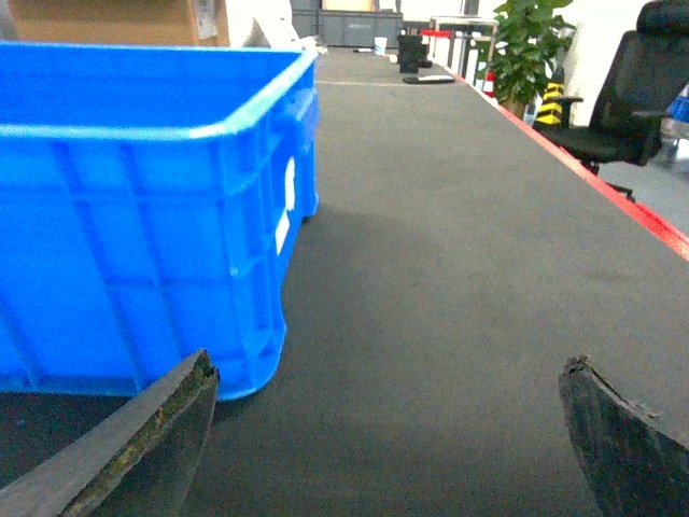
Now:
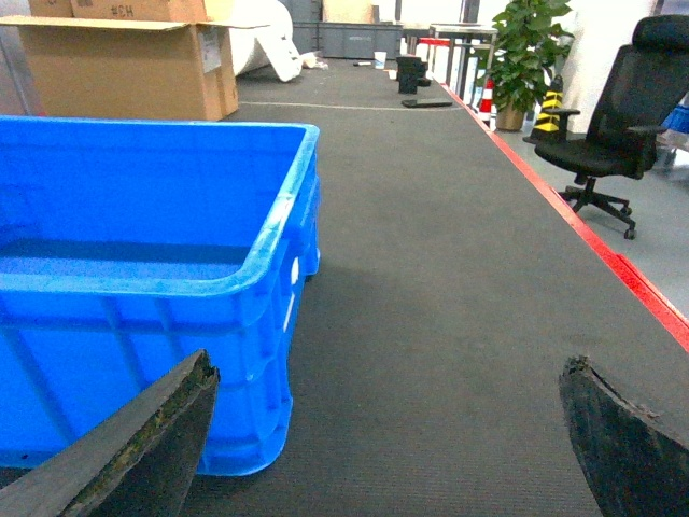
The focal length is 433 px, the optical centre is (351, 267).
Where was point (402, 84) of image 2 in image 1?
[403, 63]
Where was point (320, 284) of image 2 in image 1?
[318, 226]
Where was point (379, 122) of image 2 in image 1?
[380, 94]
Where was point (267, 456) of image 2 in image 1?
[256, 380]
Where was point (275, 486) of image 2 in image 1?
[265, 412]
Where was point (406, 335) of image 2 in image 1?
[412, 271]
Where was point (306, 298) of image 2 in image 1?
[303, 238]
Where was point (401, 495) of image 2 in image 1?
[410, 422]
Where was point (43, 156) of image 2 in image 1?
[17, 86]
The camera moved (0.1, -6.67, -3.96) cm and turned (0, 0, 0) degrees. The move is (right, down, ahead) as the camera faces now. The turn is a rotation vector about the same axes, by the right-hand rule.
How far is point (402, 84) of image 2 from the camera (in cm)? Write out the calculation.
Same point in image 1: (403, 63)
Lens distortion: small
Corrected for the turn = (403, 63) rotated by (0, 0, 0) degrees = (403, 63)
Parallax in y = 63 - 84 = -21 px
Pixels from centre = 63 - 267 = -204 px
Depth = (focal length * move down - pixels from centre * move ahead) / parallax = (433 * (-6.67) - (-204) * (-3.96)) / (-21) = (-2888.11 - 807.84) / (-21) = -3695.95 / (-21) = 176.0 cm
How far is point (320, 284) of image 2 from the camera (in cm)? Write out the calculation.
Same point in image 1: (318, 226)
Lens distortion: small
Corrected for the turn = (318, 226) rotated by (0, 0, 0) degrees = (318, 226)
Parallax in y = 226 - 284 = -58 px
Pixels from centre = 226 - 267 = -41 px
Depth = (focal length * move down - pixels from centre * move ahead) / parallax = (433 * (-6.67) - (-41) * (-3.96)) / (-58) = (-2888.11 - 162.36) / (-58) = -3050.47 / (-58) = 52.6 cm
